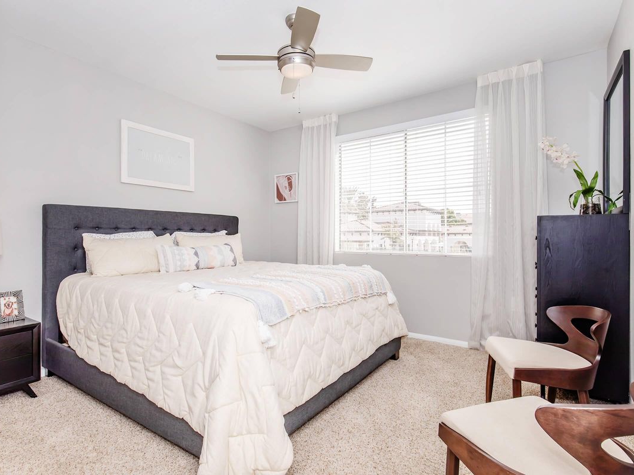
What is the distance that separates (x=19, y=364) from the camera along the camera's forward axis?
89.3 inches

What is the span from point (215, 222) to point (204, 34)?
1.99 m

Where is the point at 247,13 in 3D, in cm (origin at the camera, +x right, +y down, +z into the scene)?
(-47, -153, 226)

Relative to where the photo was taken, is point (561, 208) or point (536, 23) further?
point (561, 208)

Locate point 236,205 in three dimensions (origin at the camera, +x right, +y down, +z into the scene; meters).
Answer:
(-1.06, -0.43, 4.39)

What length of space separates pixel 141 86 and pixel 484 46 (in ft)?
10.4

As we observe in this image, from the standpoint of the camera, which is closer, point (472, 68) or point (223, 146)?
point (472, 68)

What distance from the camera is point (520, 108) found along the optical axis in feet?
9.82

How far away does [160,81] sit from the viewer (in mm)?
3283

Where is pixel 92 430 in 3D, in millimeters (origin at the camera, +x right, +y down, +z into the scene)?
(-1253, 1082, 1862)

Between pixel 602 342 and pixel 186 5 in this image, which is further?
pixel 186 5

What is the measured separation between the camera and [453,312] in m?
3.37

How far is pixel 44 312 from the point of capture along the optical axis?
260cm

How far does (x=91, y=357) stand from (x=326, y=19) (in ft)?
9.08

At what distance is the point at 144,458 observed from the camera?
162 centimetres

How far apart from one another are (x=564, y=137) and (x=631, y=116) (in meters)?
0.93

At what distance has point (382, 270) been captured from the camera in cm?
384

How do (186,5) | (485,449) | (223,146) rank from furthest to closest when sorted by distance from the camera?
1. (223,146)
2. (186,5)
3. (485,449)

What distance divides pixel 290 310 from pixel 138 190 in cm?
245

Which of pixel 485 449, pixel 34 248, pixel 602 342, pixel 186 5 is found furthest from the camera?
pixel 34 248

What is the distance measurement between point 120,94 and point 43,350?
2.32 metres

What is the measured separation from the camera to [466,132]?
11.0 feet

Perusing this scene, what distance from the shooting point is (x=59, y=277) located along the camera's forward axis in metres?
2.67
